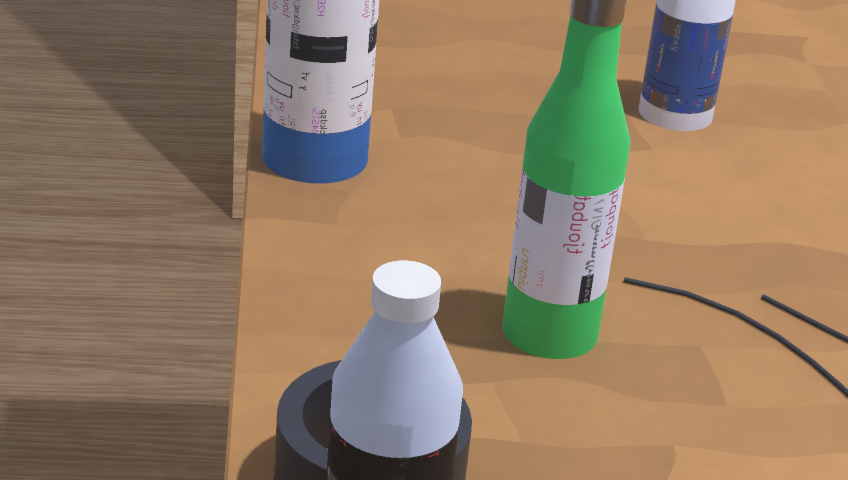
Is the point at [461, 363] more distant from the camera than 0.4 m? Yes.
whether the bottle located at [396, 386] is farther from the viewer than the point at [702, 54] No.
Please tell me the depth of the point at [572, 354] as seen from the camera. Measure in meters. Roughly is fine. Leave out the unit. 1.01
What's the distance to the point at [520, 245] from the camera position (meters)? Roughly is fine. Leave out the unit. 0.99
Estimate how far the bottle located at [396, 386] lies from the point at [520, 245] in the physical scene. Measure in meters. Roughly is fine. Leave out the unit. 0.27
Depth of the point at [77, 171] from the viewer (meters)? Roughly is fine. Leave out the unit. 2.59
